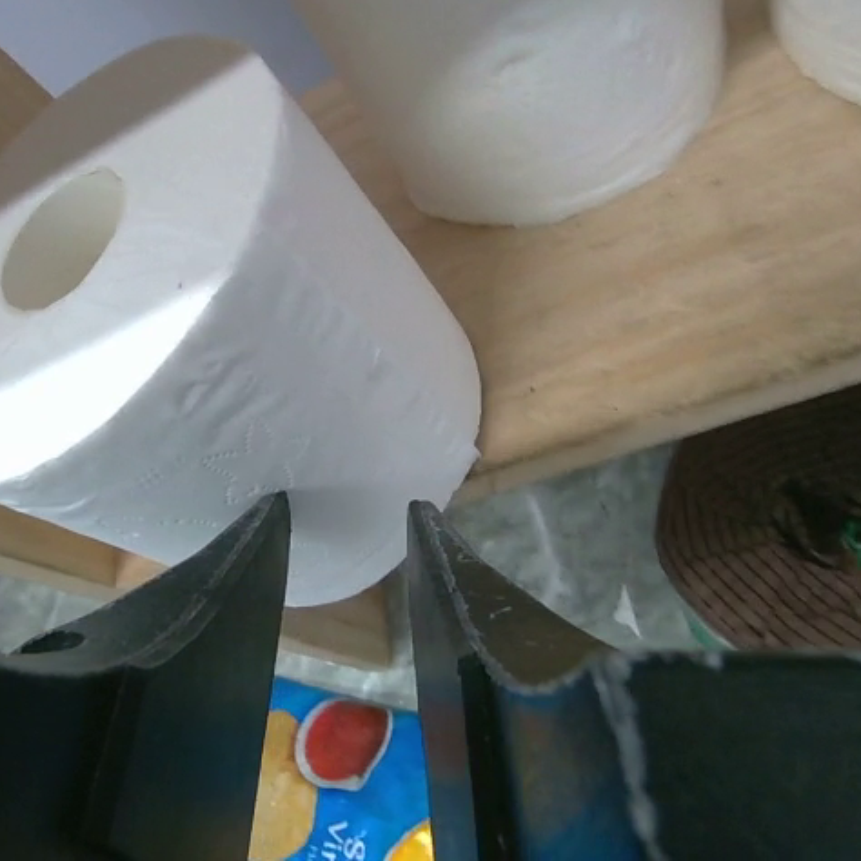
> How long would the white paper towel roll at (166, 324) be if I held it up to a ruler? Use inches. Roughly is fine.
6 inches.
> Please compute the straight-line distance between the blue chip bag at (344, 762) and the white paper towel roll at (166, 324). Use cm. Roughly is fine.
31 centimetres.
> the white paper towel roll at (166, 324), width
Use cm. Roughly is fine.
9 centimetres.
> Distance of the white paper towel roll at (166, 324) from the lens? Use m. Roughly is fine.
0.12 metres.
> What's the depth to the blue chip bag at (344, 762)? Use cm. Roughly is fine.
36 centimetres.
